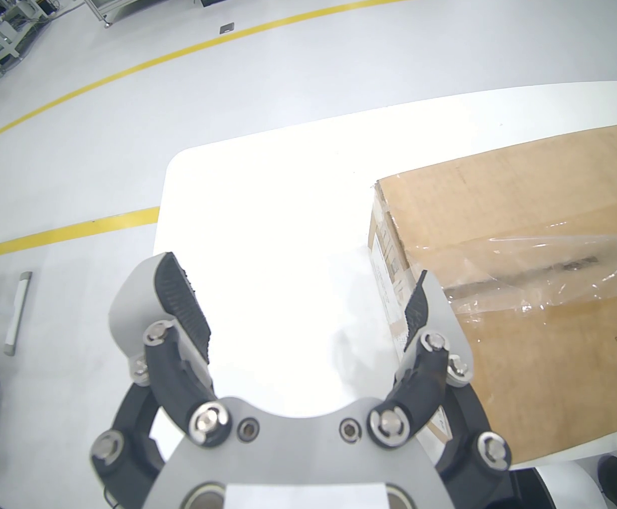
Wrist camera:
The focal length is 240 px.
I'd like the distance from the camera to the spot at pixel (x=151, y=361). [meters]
Its depth is about 0.069m.
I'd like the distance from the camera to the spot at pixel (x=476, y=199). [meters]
Its depth is about 0.215m.
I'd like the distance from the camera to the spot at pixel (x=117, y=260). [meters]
Its depth is about 1.230m.
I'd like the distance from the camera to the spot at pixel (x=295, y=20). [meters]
Its depth is about 1.780m.
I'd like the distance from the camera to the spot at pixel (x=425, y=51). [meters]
Its depth is about 1.472m.
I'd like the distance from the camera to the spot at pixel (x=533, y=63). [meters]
Its depth is about 1.334m.
